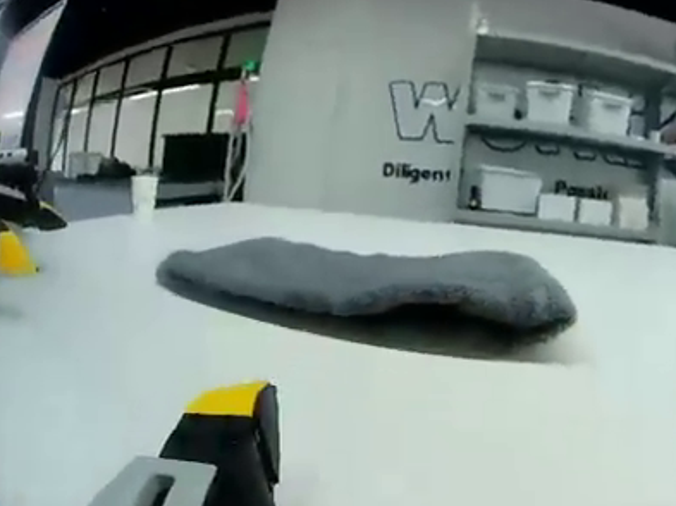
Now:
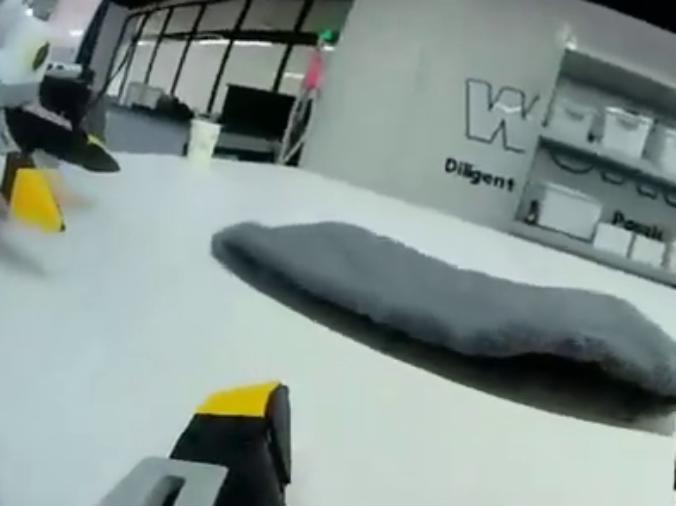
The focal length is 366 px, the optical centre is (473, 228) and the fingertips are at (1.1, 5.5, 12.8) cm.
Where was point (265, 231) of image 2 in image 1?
[195, 255]
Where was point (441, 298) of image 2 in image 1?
[336, 279]
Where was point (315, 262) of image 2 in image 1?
[233, 271]
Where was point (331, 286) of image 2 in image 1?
[246, 285]
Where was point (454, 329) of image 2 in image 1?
[334, 298]
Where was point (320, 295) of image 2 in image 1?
[240, 293]
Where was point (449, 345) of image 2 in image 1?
[332, 311]
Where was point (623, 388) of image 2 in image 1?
[484, 324]
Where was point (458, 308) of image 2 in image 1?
[347, 283]
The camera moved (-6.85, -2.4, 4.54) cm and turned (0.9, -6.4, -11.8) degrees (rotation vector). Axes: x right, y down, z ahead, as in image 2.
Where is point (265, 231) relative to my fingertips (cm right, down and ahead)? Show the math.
Same point in image 1: (195, 255)
Lens distortion: too large to triangulate
Estimated depth ~ 26.5 cm
Right of the camera ~ -17.1 cm
Down from the camera ~ 0.2 cm
From the fingertips = (right, down, depth) - fingertips = (-17.1, 0.2, 26.5) - (1.1, 5.5, 12.8) = (-18.2, -5.3, 13.7) cm
If I closed now, would that point be between the fingertips? no
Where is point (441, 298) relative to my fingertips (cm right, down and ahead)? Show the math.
Same point in image 1: (336, 279)
Lens distortion: too large to triangulate
Estimated depth ~ 25.4 cm
Right of the camera = (x - centre x) * depth / focal length = (441 - 473) * 25.4 / 366 = -2.2 cm
Down from the camera = (y - centre y) * depth / focal length = (298 - 228) * 25.4 / 366 = 4.9 cm
From the fingertips = (right, down, depth) - fingertips = (-2.2, 4.9, 25.4) - (1.1, 5.5, 12.8) = (-3.3, -0.6, 12.6) cm
If I closed now, would that point be between the fingertips? no
